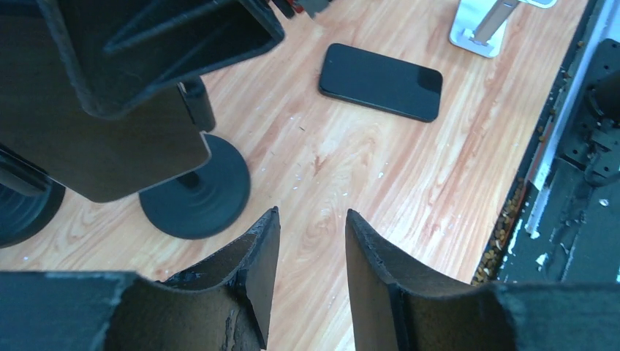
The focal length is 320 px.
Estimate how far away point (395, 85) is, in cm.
38.0
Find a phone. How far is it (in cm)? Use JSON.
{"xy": [368, 80], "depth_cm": 37.9}
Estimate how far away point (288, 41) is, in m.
0.39
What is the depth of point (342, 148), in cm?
36.1
